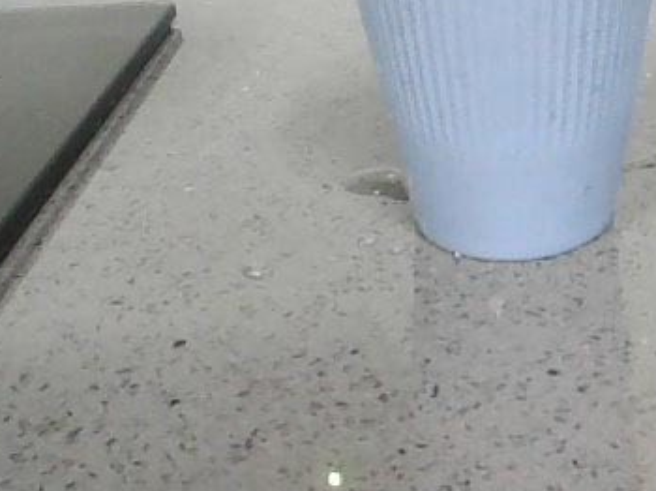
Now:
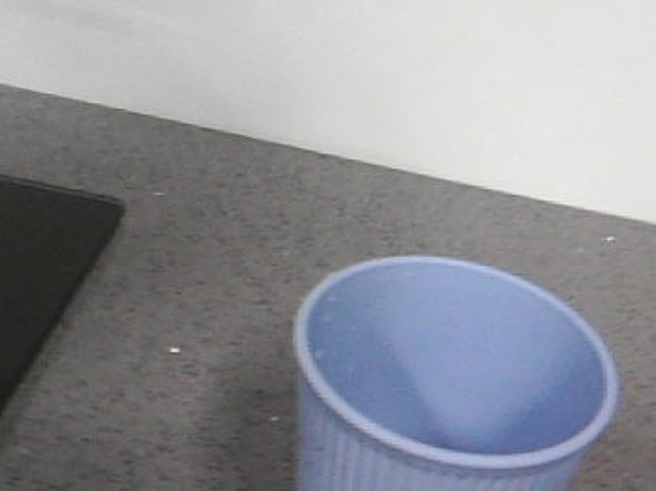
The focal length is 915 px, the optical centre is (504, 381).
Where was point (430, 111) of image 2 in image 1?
out of view
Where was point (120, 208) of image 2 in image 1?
[168, 7]
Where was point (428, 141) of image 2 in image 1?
out of view
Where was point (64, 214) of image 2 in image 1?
[117, 21]
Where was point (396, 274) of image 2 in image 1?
out of view
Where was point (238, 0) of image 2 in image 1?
out of view
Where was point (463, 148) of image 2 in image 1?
out of view
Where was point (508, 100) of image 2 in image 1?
out of view
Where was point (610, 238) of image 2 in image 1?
out of view
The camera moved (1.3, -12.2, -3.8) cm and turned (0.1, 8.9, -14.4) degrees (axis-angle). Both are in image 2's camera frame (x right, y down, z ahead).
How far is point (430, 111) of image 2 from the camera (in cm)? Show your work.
Match in image 1: out of view, so can't triangulate
Depth by eye ≈ 51.0 cm
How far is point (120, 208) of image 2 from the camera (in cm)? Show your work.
Match in image 1: (168, 7)
Lens distortion: small
With the camera's turn undone = (168, 7) rotated by (-0.1, -8.9, 14.4) degrees = (112, -110)
Shift in y = -110 - 208 = -318 px
Pixels from centre = -110 - 381 = -491 px
Depth = (focal length · move down - pixels from centre · move ahead) / shift = (915 · (-12.2) - (-491) · (-3.8)) / (-318) = (-11163 - 1865.8) / (-318) = -13028.8 / (-318) = 41.0 cm
